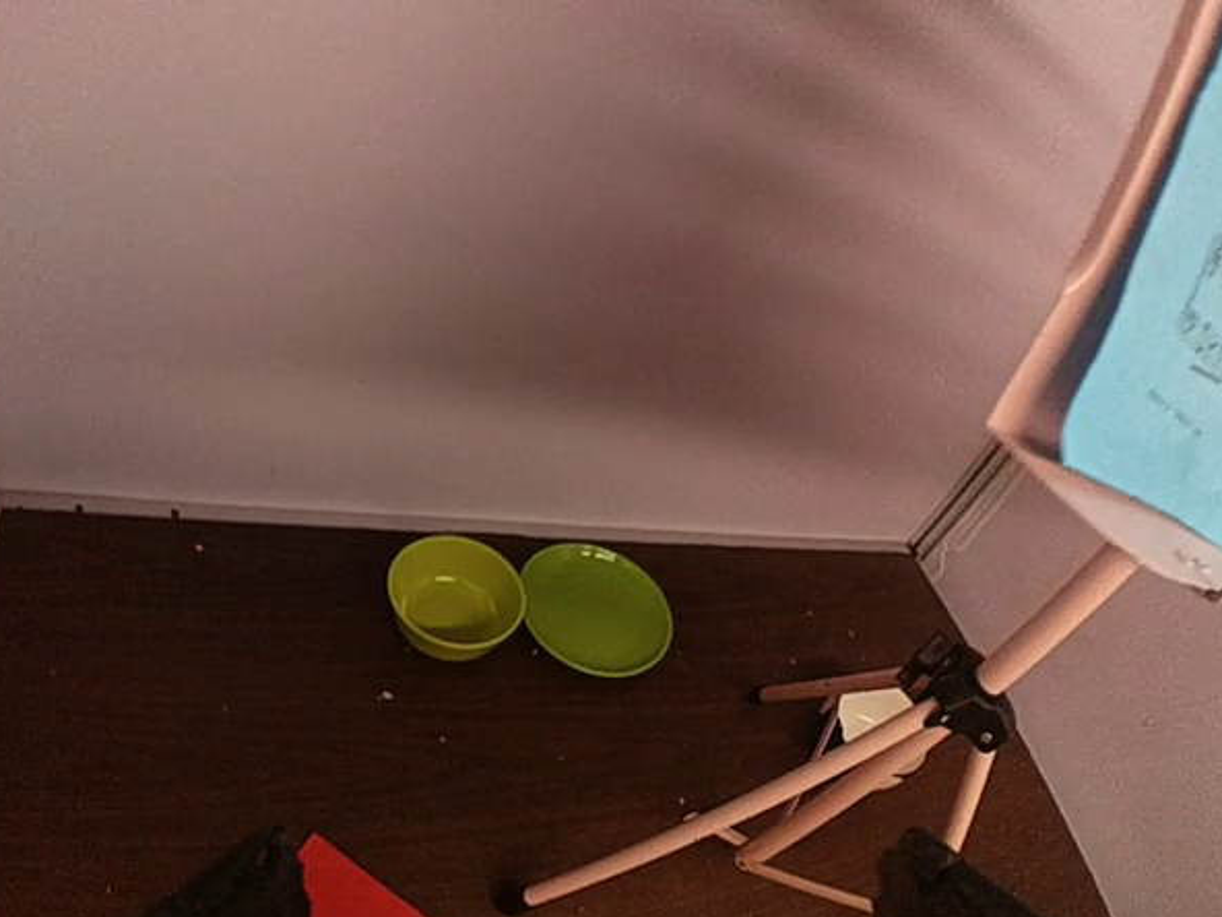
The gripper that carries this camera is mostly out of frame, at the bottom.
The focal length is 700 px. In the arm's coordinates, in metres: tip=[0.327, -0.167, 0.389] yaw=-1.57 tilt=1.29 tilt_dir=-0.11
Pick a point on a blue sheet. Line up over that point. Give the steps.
Blue sheet: at (1148, 414)
Spot straight below the gripper: below the picture
Offset right in the picture: about 0.090 m
Offset up in the picture: about 0.061 m
Picture right, in the arm's axes = (cos(yaw), sin(yaw)) = (cos(-1.57), sin(-1.57)) = (0.001, -1.000)
Picture up, in the arm's axes = (-sin(yaw), cos(yaw)) = (1.000, 0.001)
Move = offset right * picture right + offset up * picture up = 0.090 * (0.001, -1.000) + 0.061 * (1.000, 0.001) = (0.061, -0.090) m
Target = tip + move = (0.327, -0.167) + (0.061, -0.090) = (0.388, -0.257) m
Distance to move = sqrt(0.061^2 + (-0.090)^2) = 0.109 m
Lined up already (within 0.02 m)? 0.109 >= 0.02, so no
